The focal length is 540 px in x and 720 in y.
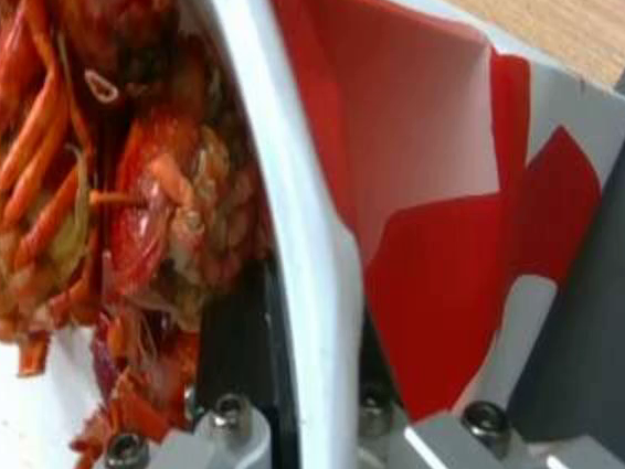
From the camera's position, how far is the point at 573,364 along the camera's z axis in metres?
0.34

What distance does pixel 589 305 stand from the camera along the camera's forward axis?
13.31 inches

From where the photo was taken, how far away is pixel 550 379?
35.0cm

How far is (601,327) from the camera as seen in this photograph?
334mm
